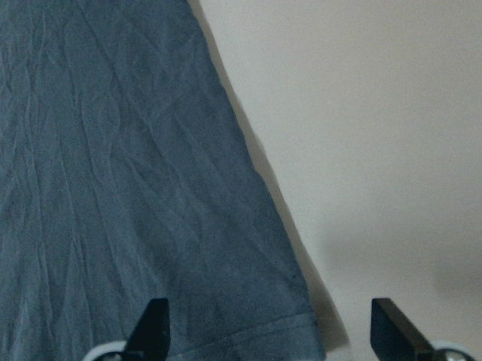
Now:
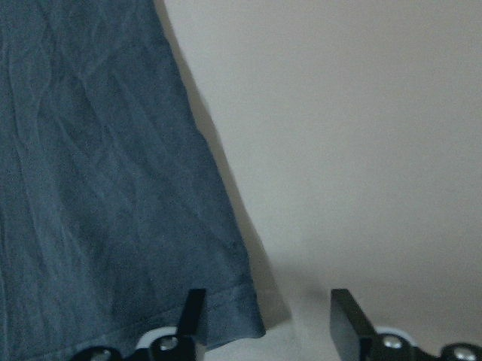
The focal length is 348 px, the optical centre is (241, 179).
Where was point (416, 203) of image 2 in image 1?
[464, 242]
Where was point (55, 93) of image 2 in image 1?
[125, 136]
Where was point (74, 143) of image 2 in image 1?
[145, 182]
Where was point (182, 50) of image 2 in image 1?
[238, 97]
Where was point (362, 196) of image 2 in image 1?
[412, 235]
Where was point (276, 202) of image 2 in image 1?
[331, 238]
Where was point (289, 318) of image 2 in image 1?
[347, 342]
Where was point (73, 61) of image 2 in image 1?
[139, 107]
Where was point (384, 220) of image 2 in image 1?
[433, 257]
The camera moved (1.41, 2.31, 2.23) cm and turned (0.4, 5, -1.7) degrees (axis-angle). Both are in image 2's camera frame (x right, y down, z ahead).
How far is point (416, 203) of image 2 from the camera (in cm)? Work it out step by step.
In image 1: (464, 242)
Lens distortion: small
With the camera's turn undone = (464, 242) rotated by (-0.4, -5, 1.7) degrees = (422, 247)
Shift in y = 247 - 203 = 44 px
Pixels from centre = 247 - 179 = 68 px
Depth = (focal length · move down - pixels from centre · move ahead) / shift = (348 · 2.31 - 68 · 2.23) / 44 = (803.88 - 151.64) / 44 = 652.24 / 44 = 14.8 cm
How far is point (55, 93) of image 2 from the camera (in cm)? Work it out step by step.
In image 1: (125, 136)
Lens distortion: small
With the camera's turn undone = (125, 136) rotated by (-0.4, -5, 1.7) degrees = (92, 133)
Shift in y = 133 - 93 = 40 px
Pixels from centre = 133 - 179 = -46 px
Depth = (focal length · move down - pixels from centre · move ahead) / shift = (348 · 2.31 - (-46) · 2.23) / 40 = (803.88 - (-102.58)) / 40 = 906.46 / 40 = 22.7 cm
